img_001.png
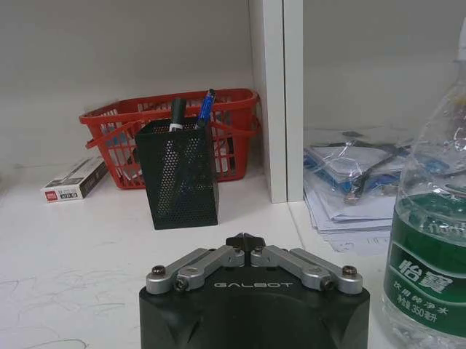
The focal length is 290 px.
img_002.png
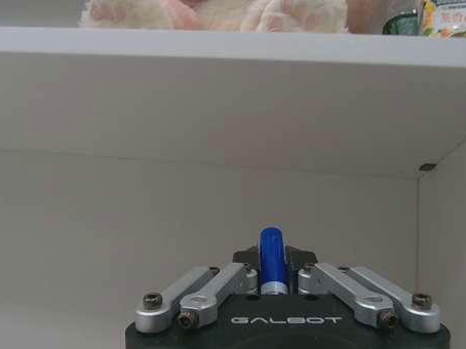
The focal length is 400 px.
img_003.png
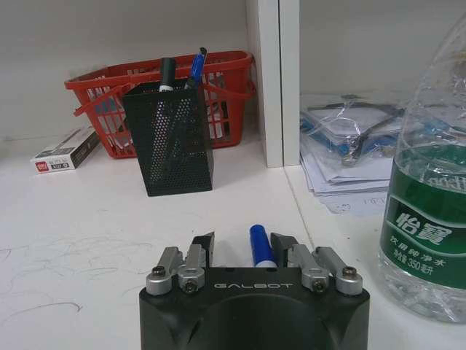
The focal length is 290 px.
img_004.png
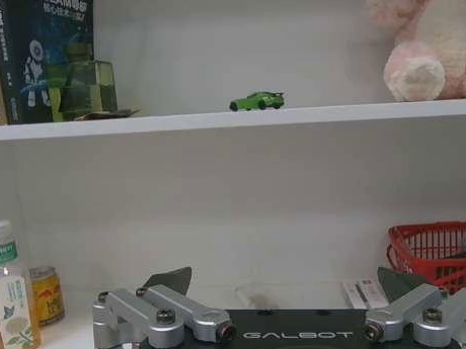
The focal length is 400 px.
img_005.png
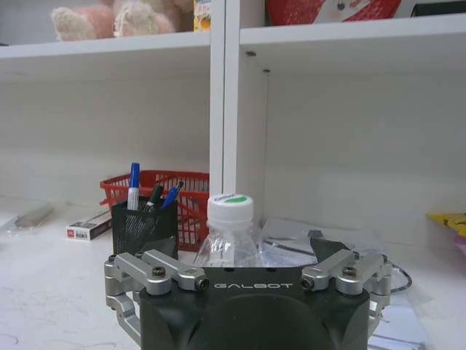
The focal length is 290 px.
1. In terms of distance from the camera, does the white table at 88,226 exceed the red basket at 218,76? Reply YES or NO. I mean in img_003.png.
NO
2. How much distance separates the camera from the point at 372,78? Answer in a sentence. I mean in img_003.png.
The estimated depth of the point at 372,78 from the camera is 52.2 centimetres.
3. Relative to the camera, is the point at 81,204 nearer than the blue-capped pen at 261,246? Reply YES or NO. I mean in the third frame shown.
NO
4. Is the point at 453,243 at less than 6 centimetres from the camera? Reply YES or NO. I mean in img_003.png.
NO
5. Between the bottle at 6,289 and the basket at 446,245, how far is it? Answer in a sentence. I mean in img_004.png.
The bottle at 6,289 lies at a distance from the basket at 446,245 of about 74.1 centimetres.
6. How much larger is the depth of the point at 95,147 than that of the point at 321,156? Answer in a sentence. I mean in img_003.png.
From the viewpoint, the point at 95,147 is farther than the point at 321,156 by approximately 16.3 centimetres.
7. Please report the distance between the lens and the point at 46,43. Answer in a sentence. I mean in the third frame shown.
The point at 46,43 lies at roughly 49.1 centimetres from the camera.
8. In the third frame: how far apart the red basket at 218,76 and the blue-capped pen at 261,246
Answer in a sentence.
The Euclidean distance from the red basket at 218,76 to the blue-capped pen at 261,246 measures 23.5 centimetres.
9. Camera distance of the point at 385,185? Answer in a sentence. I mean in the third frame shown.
The camera sees the point at 385,185 at a depth of 27.2 centimetres.
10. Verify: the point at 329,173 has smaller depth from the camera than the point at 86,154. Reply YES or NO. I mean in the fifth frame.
YES
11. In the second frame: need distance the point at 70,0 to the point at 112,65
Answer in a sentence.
The vector from the point at 70,0 to the point at 112,65 has a length of 38.1 centimetres.
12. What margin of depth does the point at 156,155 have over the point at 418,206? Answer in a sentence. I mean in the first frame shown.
From the camera, the point at 156,155 is more distant than the point at 418,206 by 14.6 centimetres.
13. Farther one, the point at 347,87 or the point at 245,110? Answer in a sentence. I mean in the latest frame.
Comparing the point at 245,110 and the point at 347,87, the more distant object is the point at 347,87.
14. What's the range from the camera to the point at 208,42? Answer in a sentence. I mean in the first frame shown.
The depth at the point at 208,42 is 49.6 centimetres.
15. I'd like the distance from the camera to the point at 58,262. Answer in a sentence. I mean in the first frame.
From the look of it, the point at 58,262 is 28.4 centimetres from the camera.
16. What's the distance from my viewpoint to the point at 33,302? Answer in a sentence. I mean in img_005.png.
The point at 33,302 lies at roughly 36.3 centimetres from the camera.
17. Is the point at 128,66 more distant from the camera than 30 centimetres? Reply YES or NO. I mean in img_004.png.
YES
